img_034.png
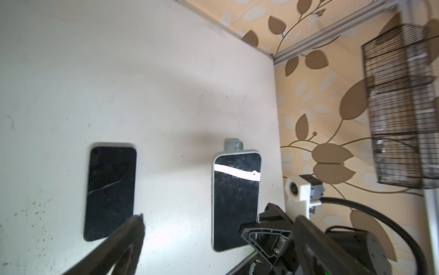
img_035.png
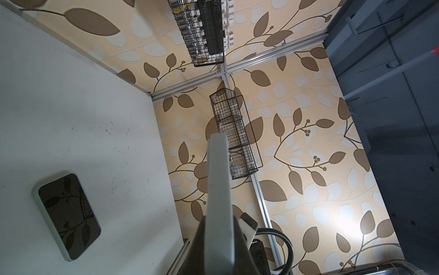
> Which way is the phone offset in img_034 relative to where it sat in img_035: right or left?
Right.
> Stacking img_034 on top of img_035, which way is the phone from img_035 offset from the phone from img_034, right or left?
Left.
